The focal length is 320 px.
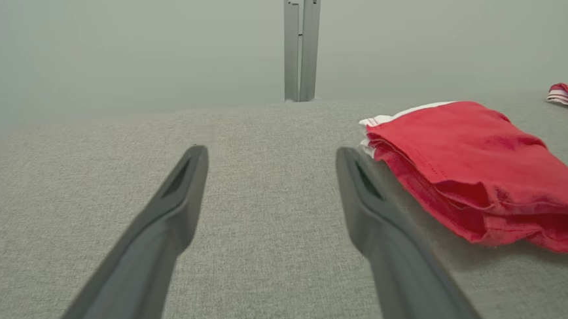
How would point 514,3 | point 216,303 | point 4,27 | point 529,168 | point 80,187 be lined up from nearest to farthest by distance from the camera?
point 216,303
point 529,168
point 80,187
point 4,27
point 514,3

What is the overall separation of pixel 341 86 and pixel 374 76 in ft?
0.281

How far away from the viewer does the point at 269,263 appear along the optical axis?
237mm

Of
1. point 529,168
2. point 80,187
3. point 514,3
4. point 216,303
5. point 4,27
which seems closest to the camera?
point 216,303

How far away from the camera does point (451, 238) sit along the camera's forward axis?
10.15 inches

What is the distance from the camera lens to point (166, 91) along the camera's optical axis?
75.0 centimetres

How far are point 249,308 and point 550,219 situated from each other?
0.704 ft

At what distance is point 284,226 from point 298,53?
1.867ft

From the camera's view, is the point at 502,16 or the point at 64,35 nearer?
the point at 64,35

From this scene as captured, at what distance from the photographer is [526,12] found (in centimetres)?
76.2

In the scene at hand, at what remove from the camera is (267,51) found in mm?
731

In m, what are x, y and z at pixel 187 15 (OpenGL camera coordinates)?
(-0.209, 0.315, -0.661)

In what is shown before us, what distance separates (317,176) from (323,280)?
0.367ft

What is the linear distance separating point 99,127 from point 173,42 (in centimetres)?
34.9

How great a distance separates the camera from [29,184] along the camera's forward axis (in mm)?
311

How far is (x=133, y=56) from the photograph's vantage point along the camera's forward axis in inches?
27.23

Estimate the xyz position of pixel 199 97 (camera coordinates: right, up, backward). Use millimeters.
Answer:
(-208, 154, -771)

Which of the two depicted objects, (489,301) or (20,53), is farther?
(20,53)

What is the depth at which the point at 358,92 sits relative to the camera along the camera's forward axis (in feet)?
2.678

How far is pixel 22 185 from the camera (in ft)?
1.016

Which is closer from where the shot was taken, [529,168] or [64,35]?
[529,168]

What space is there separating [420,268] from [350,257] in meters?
0.176

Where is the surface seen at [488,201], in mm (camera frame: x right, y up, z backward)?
(126, -26, -206)
